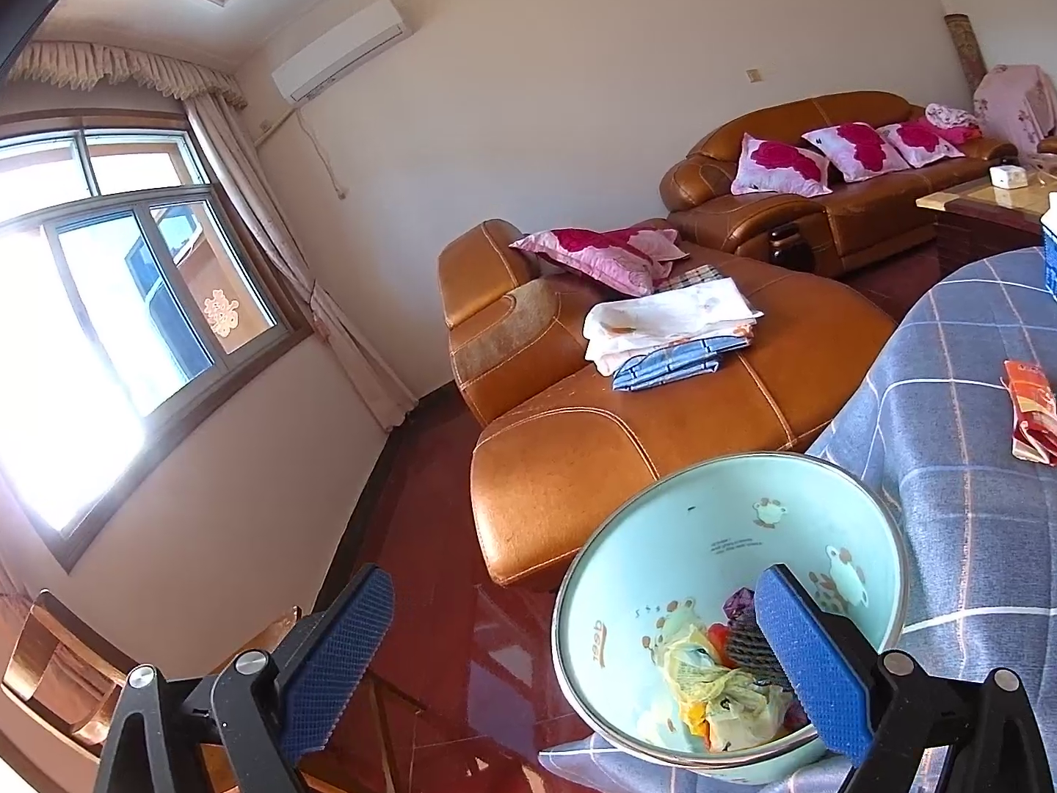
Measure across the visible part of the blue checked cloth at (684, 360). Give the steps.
True size ≈ 29.5 cm
Endpoints: (612, 379), (749, 344)
Size in the image = √((749 − 612)² + (379 − 344)²) = 141 px
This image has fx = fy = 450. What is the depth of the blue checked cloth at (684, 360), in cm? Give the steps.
Depth = focal length × true size ÷ size in the image = 450 × 29.5 ÷ 141 = 94.1 cm
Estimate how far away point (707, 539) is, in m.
0.368
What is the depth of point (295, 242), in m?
2.043
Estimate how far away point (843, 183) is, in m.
1.721
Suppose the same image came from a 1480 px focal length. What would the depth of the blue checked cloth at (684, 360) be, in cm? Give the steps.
Depth = focal length × true size ÷ size in the image = 1480 × 29.5 ÷ 141 = 309.6 cm
